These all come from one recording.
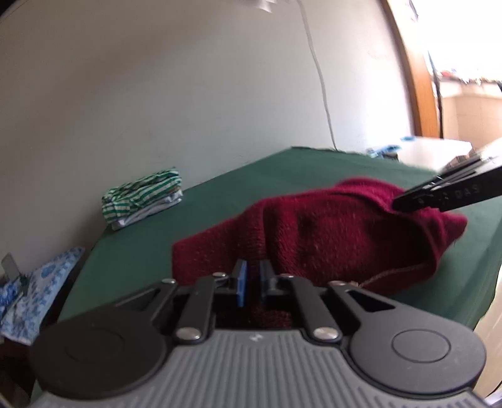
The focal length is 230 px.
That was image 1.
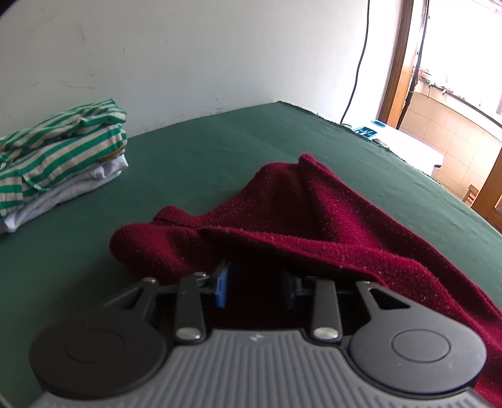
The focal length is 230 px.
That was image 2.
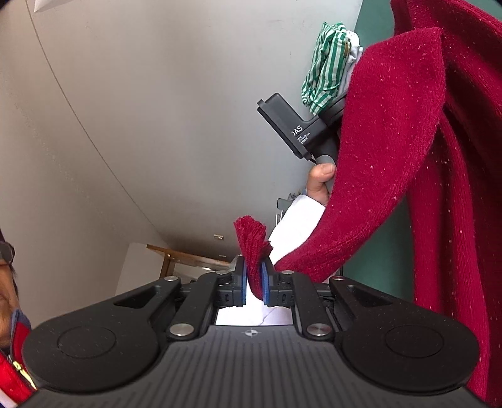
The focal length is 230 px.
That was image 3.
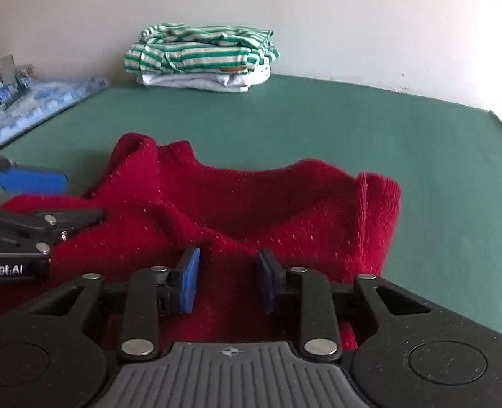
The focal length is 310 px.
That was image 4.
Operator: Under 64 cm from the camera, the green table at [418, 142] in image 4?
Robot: Yes
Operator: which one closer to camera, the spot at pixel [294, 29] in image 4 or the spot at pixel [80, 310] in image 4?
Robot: The spot at pixel [80, 310] in image 4
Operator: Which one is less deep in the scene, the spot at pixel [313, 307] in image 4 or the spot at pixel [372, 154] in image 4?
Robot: The spot at pixel [313, 307] in image 4
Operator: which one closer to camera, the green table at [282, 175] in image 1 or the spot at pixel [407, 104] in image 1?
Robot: The green table at [282, 175] in image 1
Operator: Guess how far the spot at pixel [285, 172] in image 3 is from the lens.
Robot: 99.0 cm
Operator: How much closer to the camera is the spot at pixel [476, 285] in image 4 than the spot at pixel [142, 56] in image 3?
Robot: 43.3 cm
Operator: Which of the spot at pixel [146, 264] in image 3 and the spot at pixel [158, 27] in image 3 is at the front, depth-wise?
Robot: The spot at pixel [158, 27] in image 3
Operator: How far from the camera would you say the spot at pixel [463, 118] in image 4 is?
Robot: 40.1 cm
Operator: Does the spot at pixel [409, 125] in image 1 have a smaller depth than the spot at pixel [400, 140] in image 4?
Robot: No
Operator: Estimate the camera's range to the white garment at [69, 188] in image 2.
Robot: 22.4 cm
